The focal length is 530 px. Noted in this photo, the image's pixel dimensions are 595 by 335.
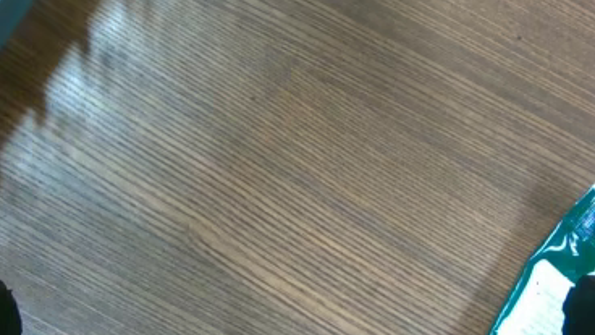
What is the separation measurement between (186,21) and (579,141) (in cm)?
20.7

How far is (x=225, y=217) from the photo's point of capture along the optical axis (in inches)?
9.65

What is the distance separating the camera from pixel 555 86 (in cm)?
26.9

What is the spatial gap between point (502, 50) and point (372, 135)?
8.3cm

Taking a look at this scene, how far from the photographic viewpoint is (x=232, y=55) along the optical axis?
252 mm

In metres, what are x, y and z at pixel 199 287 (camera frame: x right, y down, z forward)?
(-0.044, 0.053, 0.241)

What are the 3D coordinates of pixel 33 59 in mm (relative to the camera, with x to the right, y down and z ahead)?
(-124, -51, 242)

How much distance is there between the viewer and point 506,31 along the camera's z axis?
0.268 m

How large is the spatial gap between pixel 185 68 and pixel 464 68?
0.140 meters

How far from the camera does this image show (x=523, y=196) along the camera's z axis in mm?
262

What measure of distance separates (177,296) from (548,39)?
0.741 ft

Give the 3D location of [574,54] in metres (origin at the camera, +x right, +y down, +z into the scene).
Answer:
(0.146, -0.060, 0.271)

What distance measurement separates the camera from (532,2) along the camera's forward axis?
27.2cm

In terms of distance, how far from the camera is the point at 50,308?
23.4cm

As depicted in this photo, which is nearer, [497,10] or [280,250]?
[280,250]

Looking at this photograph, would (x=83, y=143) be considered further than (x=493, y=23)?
No

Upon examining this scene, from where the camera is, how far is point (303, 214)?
0.249 meters

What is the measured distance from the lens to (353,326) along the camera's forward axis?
0.812ft

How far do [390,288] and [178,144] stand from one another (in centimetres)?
12.0

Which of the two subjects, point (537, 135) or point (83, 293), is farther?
point (537, 135)

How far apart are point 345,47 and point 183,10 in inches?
3.22
